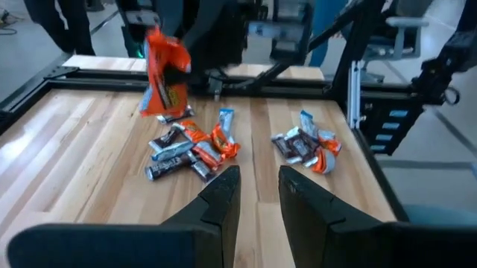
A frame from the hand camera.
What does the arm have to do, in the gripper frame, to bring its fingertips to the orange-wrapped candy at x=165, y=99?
Left 6.5 cm, up 2.1 cm, forward 7.6 cm.
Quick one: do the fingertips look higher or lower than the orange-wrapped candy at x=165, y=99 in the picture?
Lower.
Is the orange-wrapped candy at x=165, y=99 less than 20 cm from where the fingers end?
Yes.
